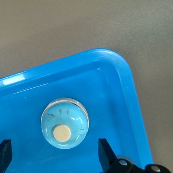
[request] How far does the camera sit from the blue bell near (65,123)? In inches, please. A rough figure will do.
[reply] About 7 inches
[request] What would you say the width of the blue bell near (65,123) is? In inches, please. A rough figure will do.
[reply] About 2 inches
